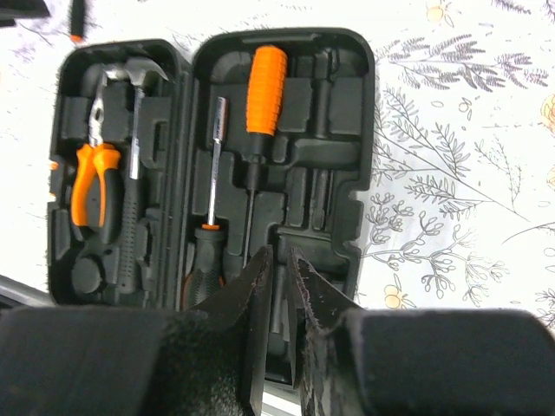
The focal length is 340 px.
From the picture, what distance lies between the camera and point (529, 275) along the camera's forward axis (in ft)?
0.702

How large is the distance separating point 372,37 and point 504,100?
0.326ft

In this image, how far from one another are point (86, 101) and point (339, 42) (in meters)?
0.239

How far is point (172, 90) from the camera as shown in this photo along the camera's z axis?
28.6 cm

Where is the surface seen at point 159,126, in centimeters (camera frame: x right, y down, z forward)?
(-10.3, -7.4, 29.0)

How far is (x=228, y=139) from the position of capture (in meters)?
0.272

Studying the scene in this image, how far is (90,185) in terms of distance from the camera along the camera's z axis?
0.322m

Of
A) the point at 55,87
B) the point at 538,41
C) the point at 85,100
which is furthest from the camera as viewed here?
the point at 55,87

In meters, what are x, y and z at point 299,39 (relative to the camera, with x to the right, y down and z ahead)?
(0.013, -0.121, 0.236)

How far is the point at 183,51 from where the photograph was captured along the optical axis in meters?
0.305

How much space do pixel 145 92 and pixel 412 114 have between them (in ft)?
0.731

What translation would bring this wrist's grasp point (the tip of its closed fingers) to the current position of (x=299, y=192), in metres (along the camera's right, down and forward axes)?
(0.014, -0.032, 0.094)

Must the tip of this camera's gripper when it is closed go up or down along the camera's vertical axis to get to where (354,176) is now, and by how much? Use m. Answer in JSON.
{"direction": "up", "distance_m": 0.042}

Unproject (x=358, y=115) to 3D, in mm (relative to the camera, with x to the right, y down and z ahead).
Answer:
(52, -64, 226)

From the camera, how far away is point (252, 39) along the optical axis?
0.814ft

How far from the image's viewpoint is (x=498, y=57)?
21.7 centimetres

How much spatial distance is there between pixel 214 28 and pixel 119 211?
0.605 feet

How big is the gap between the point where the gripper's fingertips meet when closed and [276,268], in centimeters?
11.0

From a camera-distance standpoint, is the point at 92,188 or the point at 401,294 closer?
the point at 401,294

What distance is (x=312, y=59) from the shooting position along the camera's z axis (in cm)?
24.8

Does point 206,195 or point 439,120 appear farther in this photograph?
point 206,195

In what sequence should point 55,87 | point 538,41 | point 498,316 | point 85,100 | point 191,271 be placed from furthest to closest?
point 55,87 > point 85,100 > point 191,271 > point 538,41 > point 498,316

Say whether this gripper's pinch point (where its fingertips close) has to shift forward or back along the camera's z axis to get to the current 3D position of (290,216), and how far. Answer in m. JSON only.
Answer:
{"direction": "forward", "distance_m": 0.097}

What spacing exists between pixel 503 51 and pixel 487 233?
118 mm

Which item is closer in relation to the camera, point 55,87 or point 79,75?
point 79,75

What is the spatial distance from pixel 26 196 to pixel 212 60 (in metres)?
0.287

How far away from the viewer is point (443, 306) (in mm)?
233
